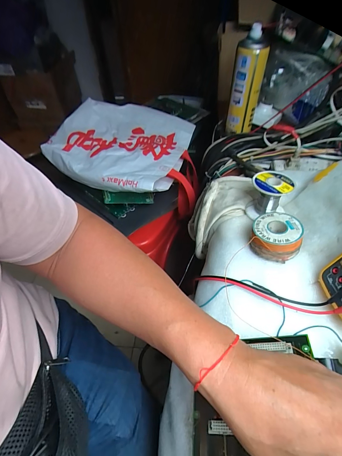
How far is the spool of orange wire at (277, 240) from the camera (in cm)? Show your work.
Opposite edges: (251, 237), (303, 237)
Actual size ≈ 7.7 cm
Size in pixels = 303 - 251 = 52 px
Focal length ≈ 260 px
Depth = focal length · actual size / size in pixels = 260 · 7.7 / 52 = 38.5 cm
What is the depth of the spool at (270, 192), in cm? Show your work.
Opposite edges: (246, 214), (293, 182)
Actual size ≈ 9.5 cm
Size in pixels = √((293 - 246)² + (214 - 182)²) = 57 px
Depth = focal length · actual size / size in pixels = 260 · 9.5 / 57 = 43.3 cm
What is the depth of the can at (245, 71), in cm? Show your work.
Opposite edges: (258, 22), (236, 133)
Actual size ≈ 25.3 cm
Size in pixels = √((258 - 236)² + (133 - 22)²) = 113 px
Depth = focal length · actual size / size in pixels = 260 · 25.3 / 113 = 58.2 cm
